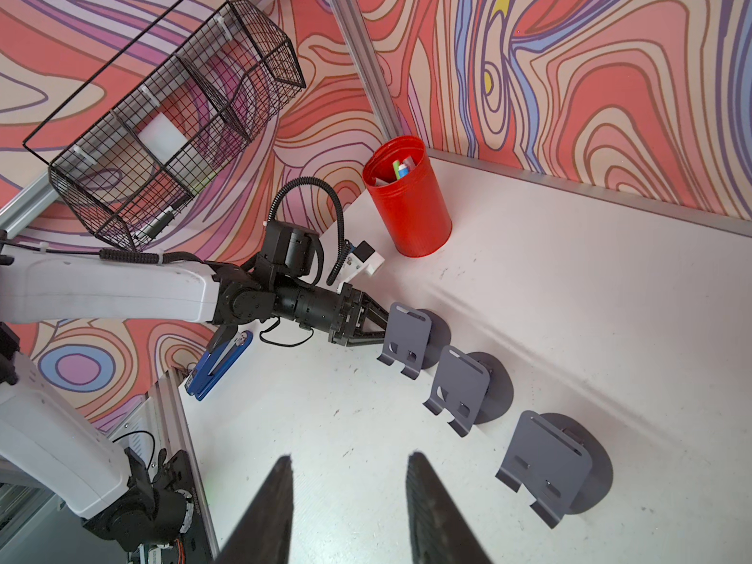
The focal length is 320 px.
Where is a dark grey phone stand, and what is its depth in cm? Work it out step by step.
Location: (556, 459)
Endpoints: (516, 429), (595, 504)
Apparent span = √((595 − 516)² + (504 − 429)²) = 109 px
Real span ≈ 10.4 cm
Depth = focal length × real span ÷ apparent span = 320 × 10.4 ÷ 109 = 30.5 cm
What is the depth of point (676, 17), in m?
0.322
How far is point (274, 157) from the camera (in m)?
0.675
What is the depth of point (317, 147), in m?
0.717
